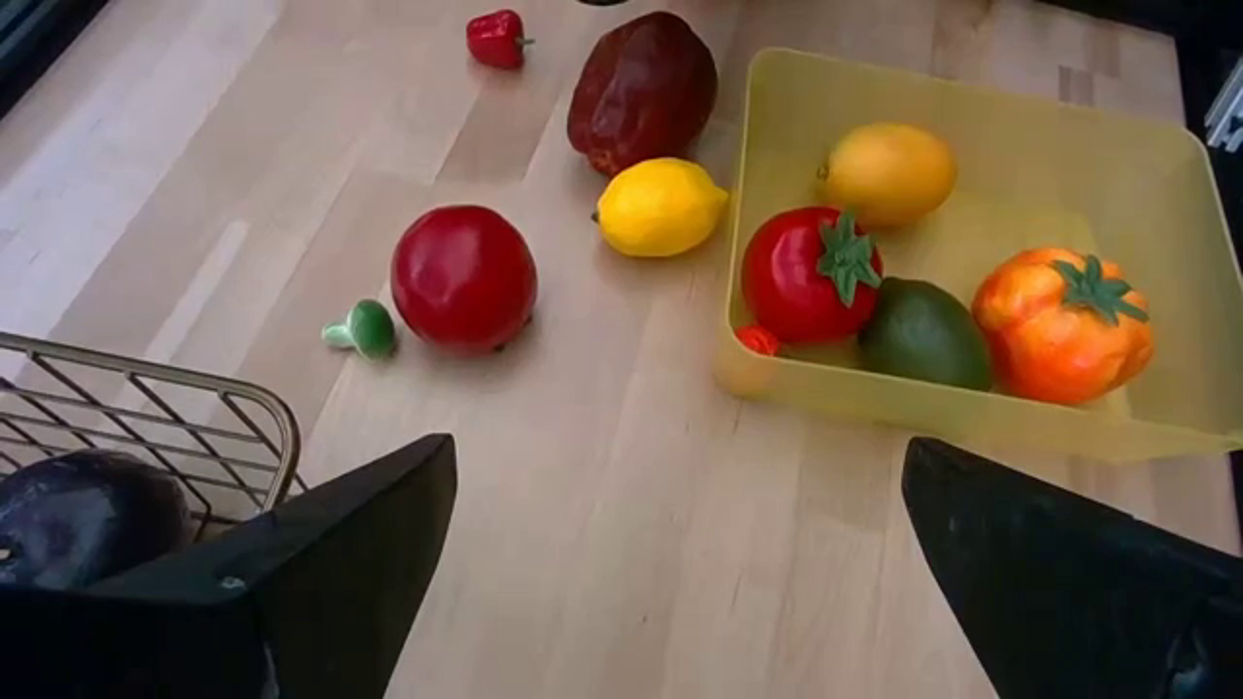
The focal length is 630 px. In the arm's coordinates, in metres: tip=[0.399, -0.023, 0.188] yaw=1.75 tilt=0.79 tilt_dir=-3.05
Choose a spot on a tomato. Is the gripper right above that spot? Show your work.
Tomato: pixel (810, 272)
Spot straight below the gripper: (613, 580)
Error right in the image ≈ 0.086 m
Error up in the image ≈ 0.129 m
Image right, in the arm's axes = (cos(yaw), sin(yaw)) = (cos(1.75), sin(1.75)) = (-0.178, 0.984)
Image up, in the arm's axes = (-sin(yaw), cos(yaw)) = (-0.984, -0.178)
Move = error right · image right + error up · image up = 0.086 · (-0.178, 0.984) + 0.129 · (-0.984, -0.178) = (-0.142, 0.062) m
Goal = tip + move = (0.399, -0.023) + (-0.142, 0.062) = (0.257, 0.039) m
Length of the move = √((-0.142)² + 0.062²) = 0.155 m
Lined up (within 0.02 m)? 0.155 ≥ 0.02, so no
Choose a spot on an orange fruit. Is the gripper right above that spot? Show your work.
Orange fruit: pixel (888, 173)
Spot straight below the gripper: (613, 580)
Error right in the image ≈ 0.141 m
Error up in the image ≈ 0.199 m
Image right, in the arm's axes = (cos(yaw), sin(yaw)) = (cos(1.75), sin(1.75)) = (-0.178, 0.984)
Image up, in the arm's axes = (-sin(yaw), cos(yaw)) = (-0.984, -0.178)
Move = error right · image right + error up · image up = 0.141 · (-0.178, 0.984) + 0.199 · (-0.984, -0.178) = (-0.221, 0.103) m
Goal = tip + move = (0.399, -0.023) + (-0.221, 0.103) = (0.178, 0.080) m
Length of the move = √((-0.221)² + 0.103²) = 0.244 m
Lined up (within 0.02 m)? 0.244 ≥ 0.02, so no
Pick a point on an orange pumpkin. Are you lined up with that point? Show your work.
Orange pumpkin: pixel (1059, 319)
Spot straight below the gripper: (613, 580)
Error right in the image ≈ 0.208 m
Error up in the image ≈ 0.113 m
Image right, in the arm's axes = (cos(yaw), sin(yaw)) = (cos(1.75), sin(1.75)) = (-0.178, 0.984)
Image up, in the arm's axes = (-sin(yaw), cos(yaw)) = (-0.984, -0.178)
Move = error right · image right + error up · image up = 0.208 · (-0.178, 0.984) + 0.113 · (-0.984, -0.178) = (-0.148, 0.185) m
Goal = tip + move = (0.399, -0.023) + (-0.148, 0.185) = (0.251, 0.162) m
Length of the move = √((-0.148)² + 0.185²) = 0.237 m
Lined up (within 0.02 m)? 0.237 ≥ 0.02, so no
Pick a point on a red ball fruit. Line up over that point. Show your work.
Red ball fruit: pixel (463, 276)
Spot straight below the gripper: (613, 580)
Error right in the image ≈ -0.072 m
Error up in the image ≈ 0.124 m
Image right, in the arm's axes = (cos(yaw), sin(yaw)) = (cos(1.75), sin(1.75)) = (-0.178, 0.984)
Image up, in the arm's axes = (-sin(yaw), cos(yaw)) = (-0.984, -0.178)
Move = error right · image right + error up · image up = -0.072 · (-0.178, 0.984) + 0.124 · (-0.984, -0.178) = (-0.109, -0.093) m
Goal = tip + move = (0.399, -0.023) + (-0.109, -0.093) = (0.290, -0.116) m
Length of the move = √((-0.109)² + (-0.093)²) = 0.143 m
Lined up to begin with (within 0.02 m)? 0.143 ≥ 0.02, so no
